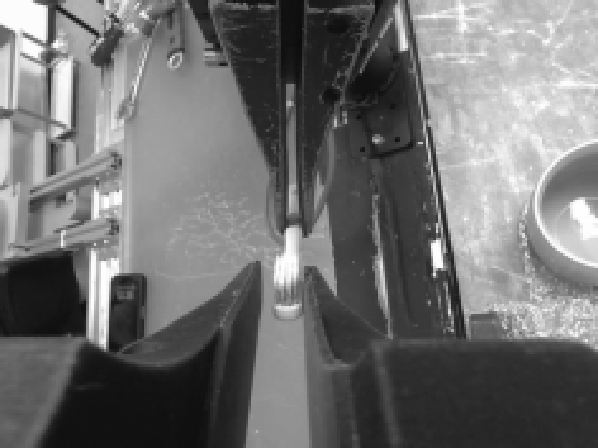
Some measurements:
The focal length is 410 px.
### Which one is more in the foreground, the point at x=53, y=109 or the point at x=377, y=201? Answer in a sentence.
The point at x=377, y=201 is in front.

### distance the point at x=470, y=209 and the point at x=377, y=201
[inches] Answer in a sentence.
My estimate is 3.8 inches.

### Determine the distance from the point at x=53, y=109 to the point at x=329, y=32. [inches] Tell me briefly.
Around 110.0 inches.

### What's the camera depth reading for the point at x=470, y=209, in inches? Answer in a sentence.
I'd say 15.6 inches.

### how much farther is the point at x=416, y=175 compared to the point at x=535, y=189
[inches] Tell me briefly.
Estimated 5.5 inches.

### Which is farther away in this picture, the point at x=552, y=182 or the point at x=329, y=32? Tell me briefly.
The point at x=552, y=182, I'd say.

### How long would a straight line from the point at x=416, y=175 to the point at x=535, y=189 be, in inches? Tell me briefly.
About 5.9 inches apart.

